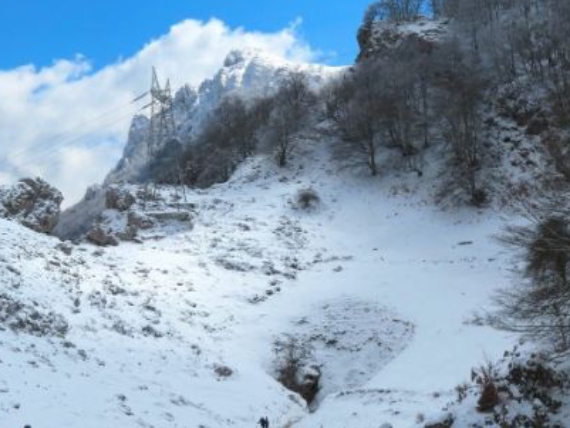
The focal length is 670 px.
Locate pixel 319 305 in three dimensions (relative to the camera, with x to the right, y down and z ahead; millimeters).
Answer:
(1885, 4999, 37204)

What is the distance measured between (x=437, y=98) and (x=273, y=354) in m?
35.5

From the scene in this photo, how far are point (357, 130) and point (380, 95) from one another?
12.8 feet

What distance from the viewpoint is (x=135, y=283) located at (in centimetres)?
3700

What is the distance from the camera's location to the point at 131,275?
38.2 meters

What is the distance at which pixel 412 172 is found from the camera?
59.4m

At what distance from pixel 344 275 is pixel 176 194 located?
791 inches

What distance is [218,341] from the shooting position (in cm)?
3308

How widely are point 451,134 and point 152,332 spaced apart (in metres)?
35.4

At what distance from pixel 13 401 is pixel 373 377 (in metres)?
15.3

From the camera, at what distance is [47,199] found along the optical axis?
4703cm

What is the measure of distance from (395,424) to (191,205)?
35768 mm

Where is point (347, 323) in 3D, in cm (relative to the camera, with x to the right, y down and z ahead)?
(325, 567, 3507)

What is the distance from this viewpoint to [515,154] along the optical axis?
55617 mm

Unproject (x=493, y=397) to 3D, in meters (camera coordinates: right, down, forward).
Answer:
(5.10, 4.47, 16.47)

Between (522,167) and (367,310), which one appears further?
(522,167)

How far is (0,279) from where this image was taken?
3116 cm

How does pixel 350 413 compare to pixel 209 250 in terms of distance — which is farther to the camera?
pixel 209 250

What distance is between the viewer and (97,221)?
5162 centimetres

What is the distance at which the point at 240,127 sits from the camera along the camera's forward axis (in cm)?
7736

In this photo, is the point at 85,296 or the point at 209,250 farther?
the point at 209,250

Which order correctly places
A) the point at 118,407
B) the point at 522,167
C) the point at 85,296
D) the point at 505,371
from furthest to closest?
1. the point at 522,167
2. the point at 85,296
3. the point at 118,407
4. the point at 505,371

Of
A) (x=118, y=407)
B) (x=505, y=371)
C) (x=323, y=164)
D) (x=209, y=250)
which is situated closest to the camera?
(x=505, y=371)
